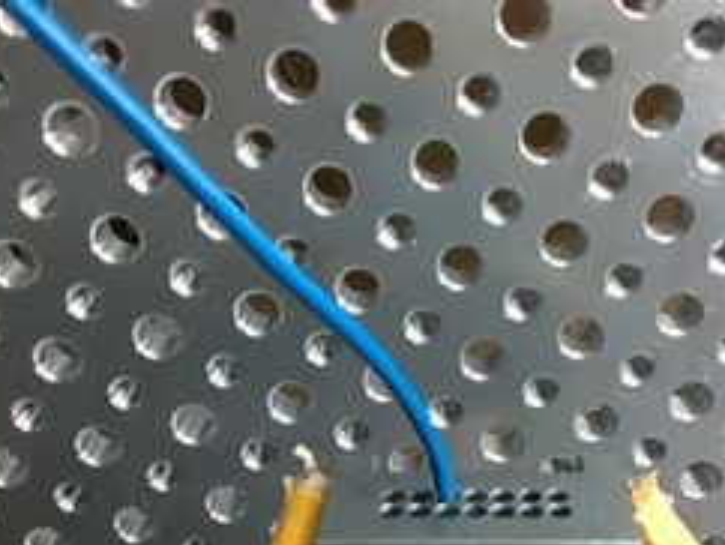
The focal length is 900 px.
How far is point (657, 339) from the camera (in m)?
0.181
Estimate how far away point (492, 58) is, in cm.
15.5
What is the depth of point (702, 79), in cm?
15.9
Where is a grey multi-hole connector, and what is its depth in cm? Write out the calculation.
Pixel: (534, 543)
Edge pixels: (316, 539), (639, 539)
Apparent size = 639 - 316 = 323 px
True size ≈ 3.9 cm
Depth = focal length × true size / apparent size = 900 × 3.9 / 323 = 10.9 cm
